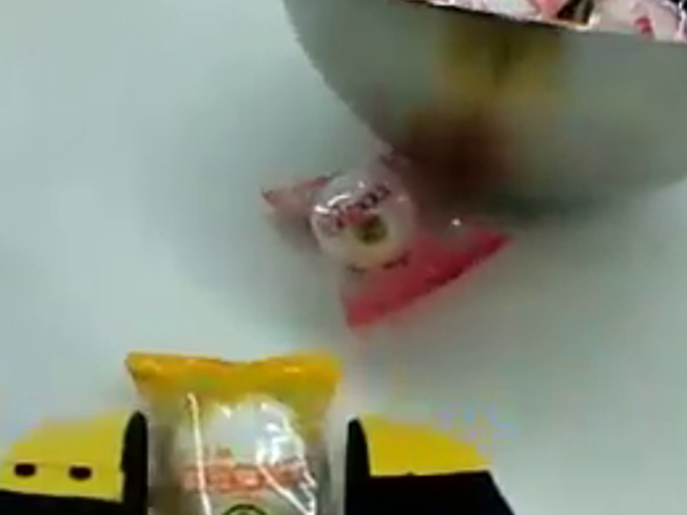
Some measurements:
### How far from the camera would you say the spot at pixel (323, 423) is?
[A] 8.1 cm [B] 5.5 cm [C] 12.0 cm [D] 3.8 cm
C

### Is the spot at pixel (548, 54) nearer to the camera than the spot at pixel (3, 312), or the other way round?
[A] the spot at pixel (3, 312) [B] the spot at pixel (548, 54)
B

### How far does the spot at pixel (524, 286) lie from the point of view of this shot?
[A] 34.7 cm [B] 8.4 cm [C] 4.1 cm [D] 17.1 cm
D

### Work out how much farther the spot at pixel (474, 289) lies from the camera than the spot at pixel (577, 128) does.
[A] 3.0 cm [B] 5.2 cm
B

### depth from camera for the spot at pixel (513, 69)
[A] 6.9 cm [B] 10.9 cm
B

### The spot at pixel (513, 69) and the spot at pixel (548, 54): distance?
0.9 cm.

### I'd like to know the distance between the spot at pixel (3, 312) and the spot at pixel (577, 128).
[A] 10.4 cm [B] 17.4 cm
B

